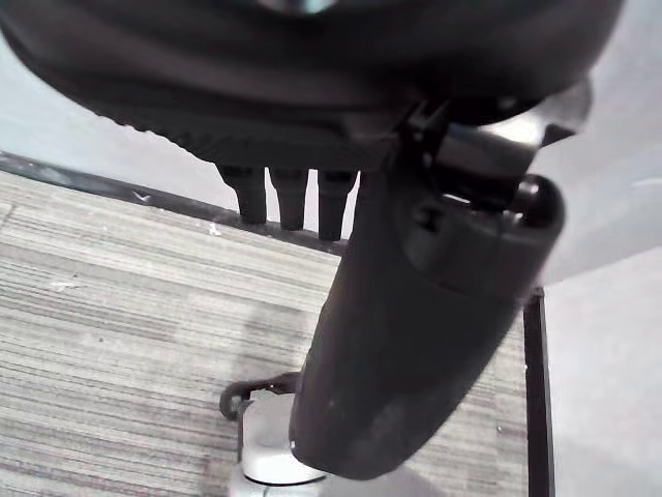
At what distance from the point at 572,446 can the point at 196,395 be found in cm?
66.2

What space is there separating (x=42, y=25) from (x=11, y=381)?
675 mm

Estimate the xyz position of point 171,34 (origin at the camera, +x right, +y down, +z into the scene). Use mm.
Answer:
(-23, -32, 45)

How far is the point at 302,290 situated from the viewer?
0.64m

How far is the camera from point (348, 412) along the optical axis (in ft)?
0.34

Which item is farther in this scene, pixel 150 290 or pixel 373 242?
pixel 150 290

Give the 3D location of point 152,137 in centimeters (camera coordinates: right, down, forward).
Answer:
(-27.6, -18.7, 48.0)

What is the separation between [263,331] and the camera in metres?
0.59

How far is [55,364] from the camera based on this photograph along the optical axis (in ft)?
1.67

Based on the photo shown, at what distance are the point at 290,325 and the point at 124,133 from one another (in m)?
0.42

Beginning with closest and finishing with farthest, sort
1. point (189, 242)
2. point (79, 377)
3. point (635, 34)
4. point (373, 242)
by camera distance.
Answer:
point (373, 242)
point (635, 34)
point (79, 377)
point (189, 242)

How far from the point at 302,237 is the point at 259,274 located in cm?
11.9

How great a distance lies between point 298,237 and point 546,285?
1.777ft

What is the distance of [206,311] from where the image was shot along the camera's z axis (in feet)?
1.93

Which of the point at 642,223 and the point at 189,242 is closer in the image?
the point at 642,223

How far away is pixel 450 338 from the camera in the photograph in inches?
2.84

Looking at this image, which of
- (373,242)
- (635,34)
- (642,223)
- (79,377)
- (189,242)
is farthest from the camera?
(189,242)

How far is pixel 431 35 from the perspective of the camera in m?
0.04

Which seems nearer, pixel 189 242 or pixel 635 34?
pixel 635 34

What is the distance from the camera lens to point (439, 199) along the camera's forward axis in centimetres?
6.1

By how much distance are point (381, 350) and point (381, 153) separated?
0.05 metres

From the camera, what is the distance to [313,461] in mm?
144

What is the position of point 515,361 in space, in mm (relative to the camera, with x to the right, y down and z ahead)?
(392, 221, 668)
